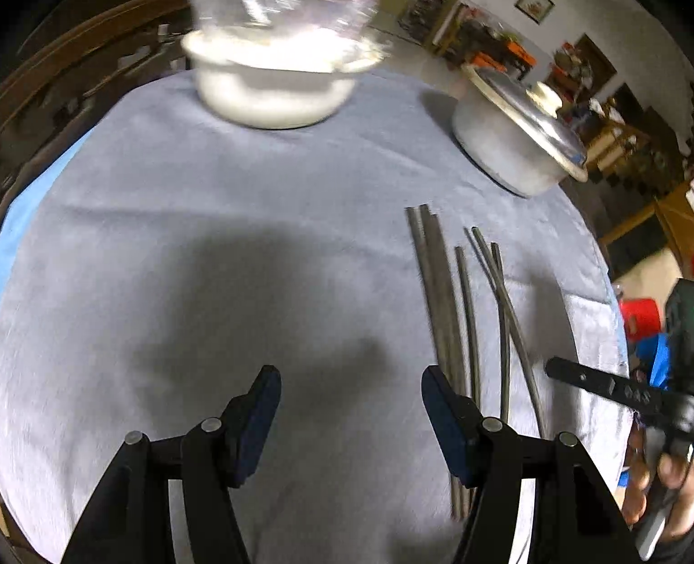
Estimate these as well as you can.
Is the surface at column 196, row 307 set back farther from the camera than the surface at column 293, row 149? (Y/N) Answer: N.
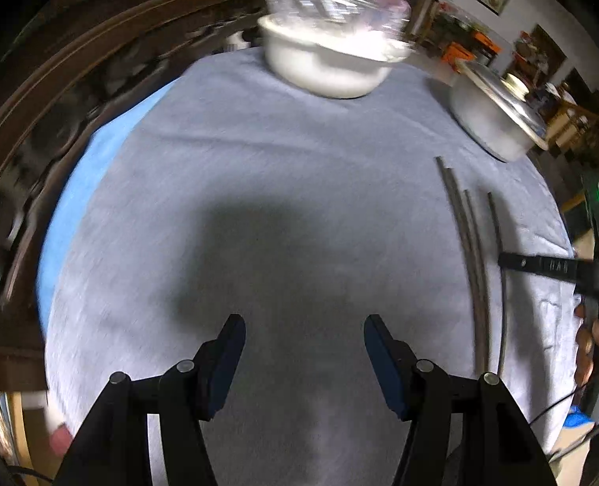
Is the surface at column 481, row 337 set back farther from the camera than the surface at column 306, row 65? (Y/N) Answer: N.
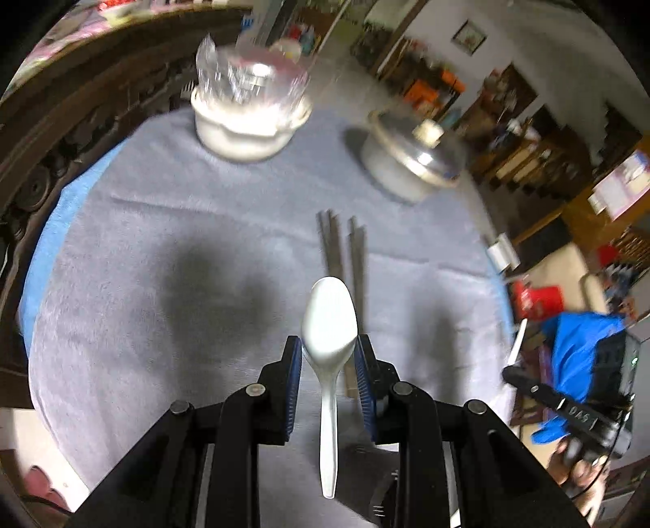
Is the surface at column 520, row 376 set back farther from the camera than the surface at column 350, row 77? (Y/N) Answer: N.
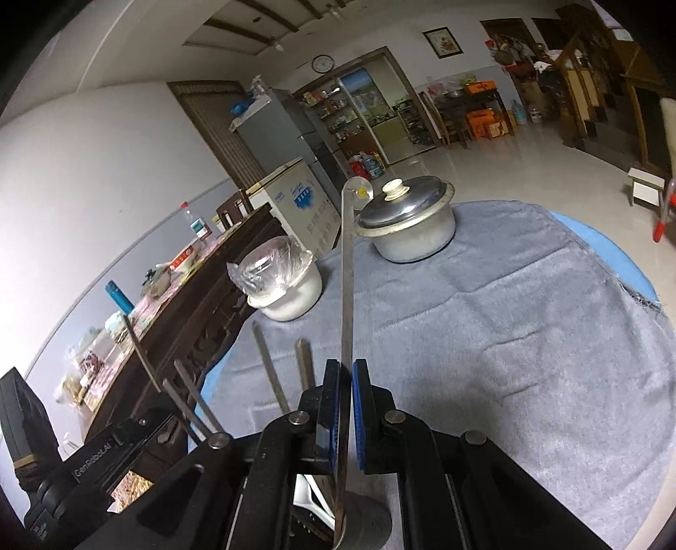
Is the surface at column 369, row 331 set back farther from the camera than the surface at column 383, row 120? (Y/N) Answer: N.
